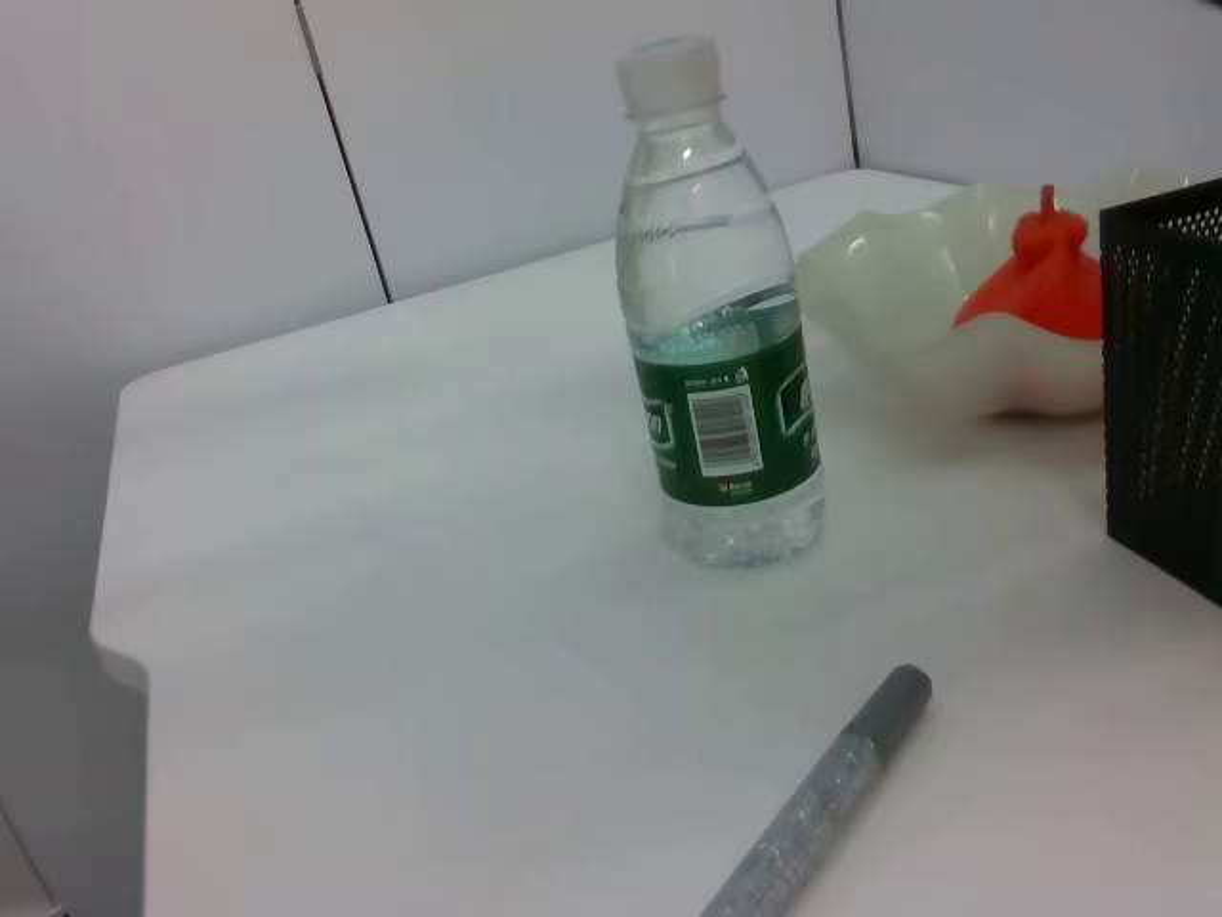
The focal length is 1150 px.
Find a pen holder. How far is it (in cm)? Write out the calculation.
Pixel: (1159, 239)
Opposite edges: (1160, 195), (1160, 566)
Apparent span = 566 − 195 = 371 px
Real span ≈ 11.2 cm
Depth = focal length × real span / apparent span = 1150 × 11.2 / 371 = 34.7 cm
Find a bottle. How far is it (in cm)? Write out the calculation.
Pixel: (701, 247)
Opposite edges: (673, 38), (746, 564)
Apparent span = √((746 − 673)² + (564 − 38)²) = 531 px
Real span ≈ 17.5 cm
Depth = focal length × real span / apparent span = 1150 × 17.5 / 531 = 37.9 cm
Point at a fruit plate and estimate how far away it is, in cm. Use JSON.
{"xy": [888, 281], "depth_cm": 57.6}
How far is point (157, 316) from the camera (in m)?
0.824
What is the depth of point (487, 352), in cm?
70.8
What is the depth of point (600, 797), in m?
0.317
